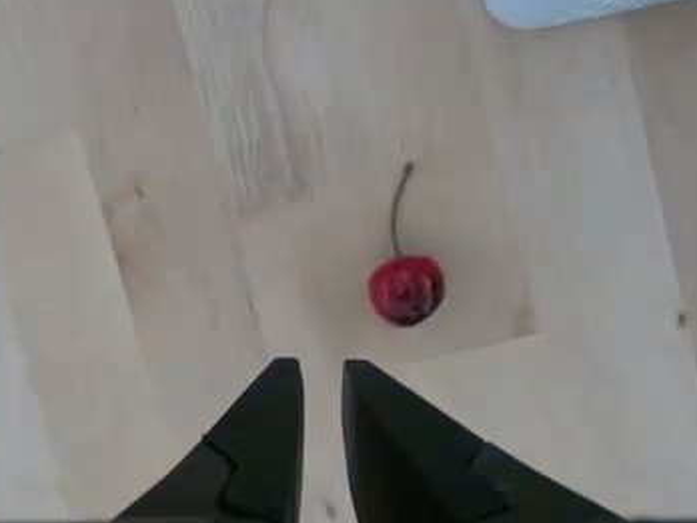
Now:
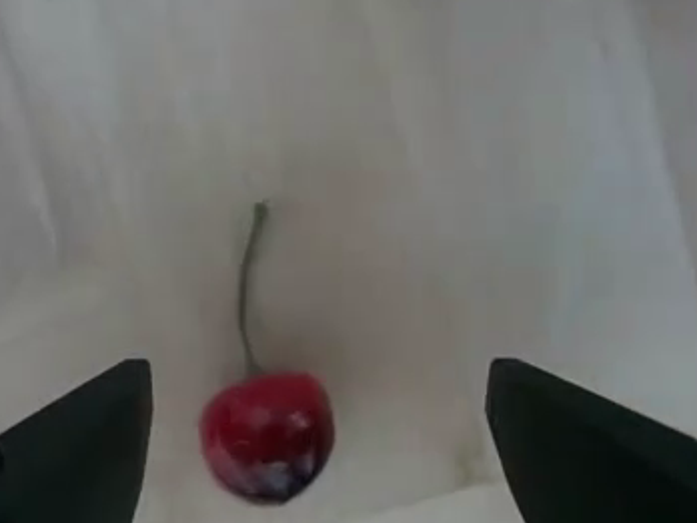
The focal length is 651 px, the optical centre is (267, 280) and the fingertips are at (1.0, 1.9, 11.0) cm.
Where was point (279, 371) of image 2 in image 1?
[411, 259]
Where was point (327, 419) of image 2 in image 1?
[440, 281]
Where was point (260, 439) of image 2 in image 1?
[402, 288]
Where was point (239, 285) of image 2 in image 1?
[392, 207]
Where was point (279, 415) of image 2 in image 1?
[413, 278]
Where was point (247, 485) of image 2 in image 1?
[392, 313]
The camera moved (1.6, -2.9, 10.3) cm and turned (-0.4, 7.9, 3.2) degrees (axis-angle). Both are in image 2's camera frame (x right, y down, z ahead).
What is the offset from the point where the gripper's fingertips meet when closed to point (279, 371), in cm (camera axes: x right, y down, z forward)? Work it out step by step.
Same point in image 1: (411, 259)
Lens distortion: small
Without the rotation = (411, 259) rotated by (0.4, -7.9, -3.2) degrees = (318, 250)
Shift in y = 250 - 371 = -121 px
Pixels from centre = 250 - 280 = -30 px
Depth = (focal length * move down - pixels from centre * move ahead) / shift = (651 * (-2.9) - (-30) * 10.3) / (-121) = (-1887.9 - (-309)) / (-121) = -1578.9 / (-121) = 13.0 cm
Right of the camera = (x - centre x) * depth / focal length = (279 - 267) * 13.0 / 651 = 0.2 cm
Down from the camera = (y - centre y) * depth / focal length = (371 - 280) * 13.0 / 651 = 1.8 cm
Offset = (right, down, depth) - fingertips = (0.2, 1.8, 13.0) - (1.0, 1.9, 11.0) = (-0.8, -0.1, 2.0) cm
Between the fingers? no
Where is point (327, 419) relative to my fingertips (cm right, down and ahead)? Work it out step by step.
Same point in image 1: (440, 281)
Lens distortion: small
Without the rotation = (440, 281) rotated by (0.4, -7.9, -3.2) degrees = (346, 270)
Shift in y = 270 - 419 = -149 px
Pixels from centre = 270 - 280 = -10 px
Depth = (focal length * move down - pixels from centre * move ahead) / shift = (651 * (-2.9) - (-10) * 10.3) / (-149) = (-1887.9 - (-103)) / (-149) = -1784.9 / (-149) = 12.0 cm
Right of the camera = (x - centre x) * depth / focal length = (327 - 267) * 12.0 / 651 = 1.1 cm
Down from the camera = (y - centre y) * depth / focal length = (419 - 280) * 12.0 / 651 = 2.6 cm
Offset = (right, down, depth) - fingertips = (1.1, 2.6, 12.0) - (1.0, 1.9, 11.0) = (0.1, 0.7, 1.0) cm
Between the fingers? maybe
